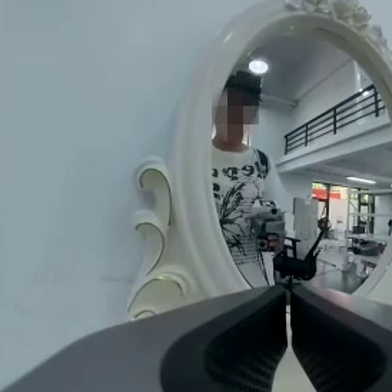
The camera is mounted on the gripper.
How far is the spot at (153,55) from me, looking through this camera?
319 millimetres.
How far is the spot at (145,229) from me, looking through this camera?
273 millimetres.
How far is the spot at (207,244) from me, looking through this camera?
273 millimetres.
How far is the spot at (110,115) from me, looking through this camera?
323 millimetres.
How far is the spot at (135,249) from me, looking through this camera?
329 millimetres.
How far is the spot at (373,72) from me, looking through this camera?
342 millimetres.
